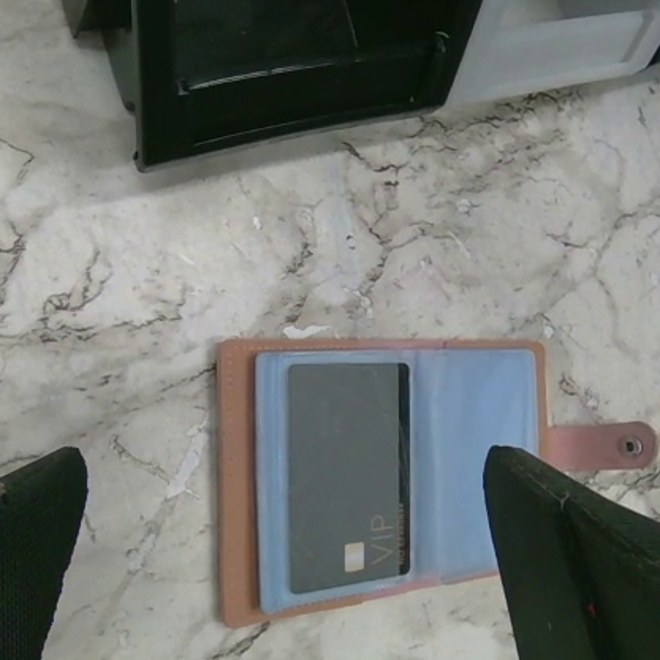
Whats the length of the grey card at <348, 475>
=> 3.3 inches.
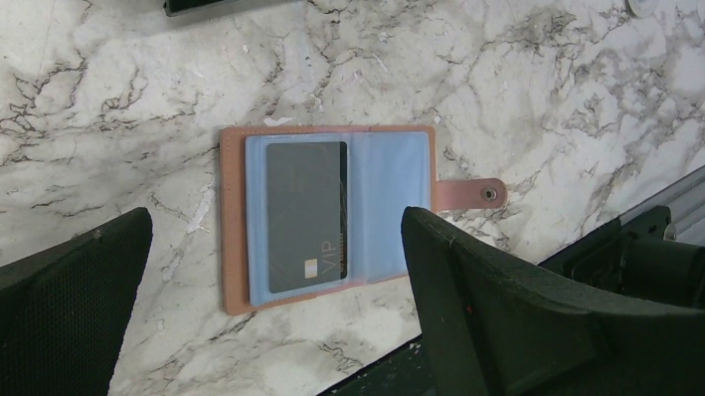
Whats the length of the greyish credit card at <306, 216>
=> 3.3 inches.
